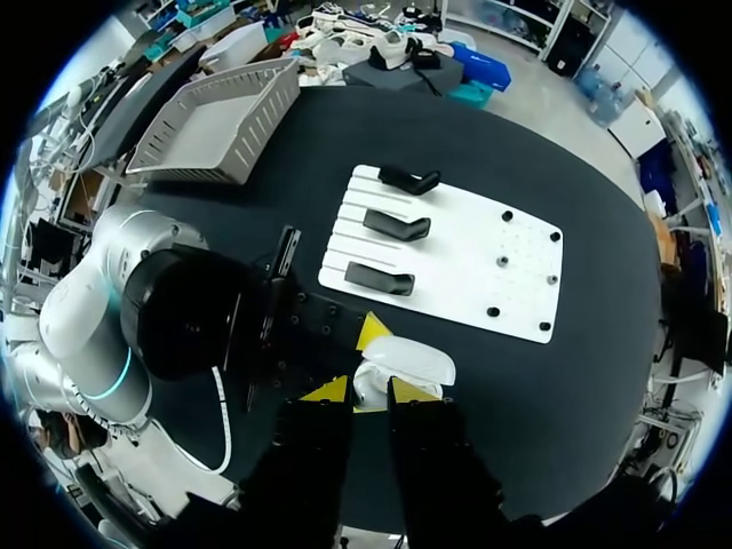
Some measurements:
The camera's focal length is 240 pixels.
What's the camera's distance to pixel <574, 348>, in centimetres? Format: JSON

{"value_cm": 24.3}

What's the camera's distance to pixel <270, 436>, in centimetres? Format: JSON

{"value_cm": 25.9}

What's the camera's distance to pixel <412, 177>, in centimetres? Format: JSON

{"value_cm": 25.3}

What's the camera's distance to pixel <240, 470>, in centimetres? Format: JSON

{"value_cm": 25.5}

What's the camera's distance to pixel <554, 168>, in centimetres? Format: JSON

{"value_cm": 27.3}

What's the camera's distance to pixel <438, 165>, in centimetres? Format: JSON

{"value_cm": 28.3}

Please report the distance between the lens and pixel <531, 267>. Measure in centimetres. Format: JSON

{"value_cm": 25.3}

